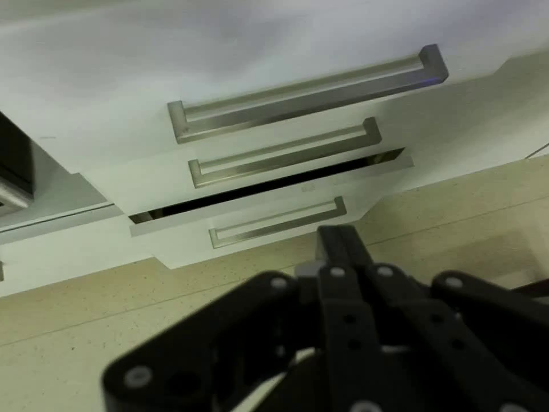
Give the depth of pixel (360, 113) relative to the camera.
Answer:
Close to 0.468 m.
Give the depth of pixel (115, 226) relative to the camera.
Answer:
Close to 0.641 m.
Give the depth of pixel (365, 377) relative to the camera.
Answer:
Close to 0.077 m.
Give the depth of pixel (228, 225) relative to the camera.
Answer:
Close to 0.707 m.
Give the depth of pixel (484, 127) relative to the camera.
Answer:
Close to 0.725 m.
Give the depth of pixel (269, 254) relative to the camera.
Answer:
Close to 1.024 m.
